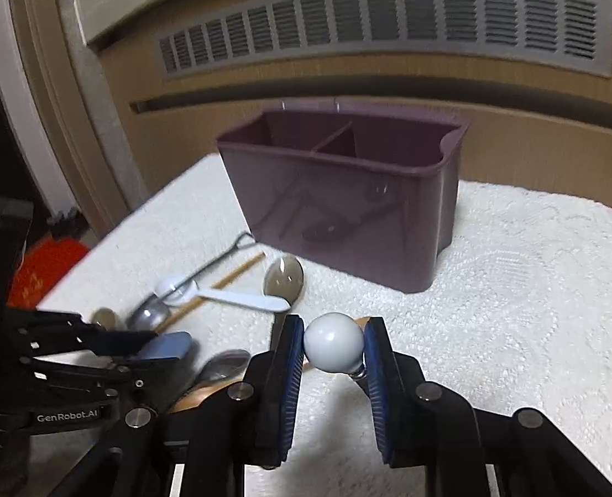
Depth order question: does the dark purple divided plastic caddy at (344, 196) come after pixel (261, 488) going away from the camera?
yep
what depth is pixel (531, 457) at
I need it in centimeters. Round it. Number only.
5
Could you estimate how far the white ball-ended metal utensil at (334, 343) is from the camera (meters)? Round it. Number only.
0.11
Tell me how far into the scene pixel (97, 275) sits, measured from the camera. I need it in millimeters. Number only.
338
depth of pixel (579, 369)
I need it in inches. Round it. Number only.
6
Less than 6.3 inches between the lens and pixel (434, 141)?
nope
